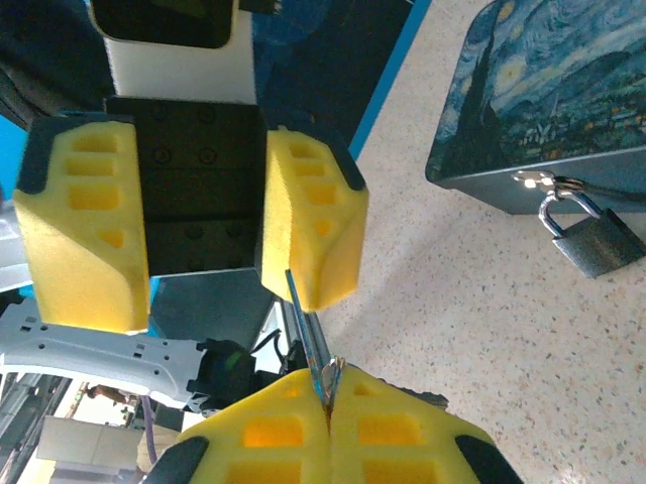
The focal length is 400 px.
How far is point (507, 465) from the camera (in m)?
0.06
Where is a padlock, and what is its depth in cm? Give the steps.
Location: (598, 244)
Opposite edges: (548, 193), (621, 266)
Apparent size = sqrt((621 - 548)^2 + (266 - 193)^2) = 103 px
Physical size: about 5.0 cm
Depth = focal length * physical size / apparent size = 400 * 5.0 / 103 = 19.4 cm
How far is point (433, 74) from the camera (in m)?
0.48
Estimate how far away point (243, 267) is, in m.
0.17
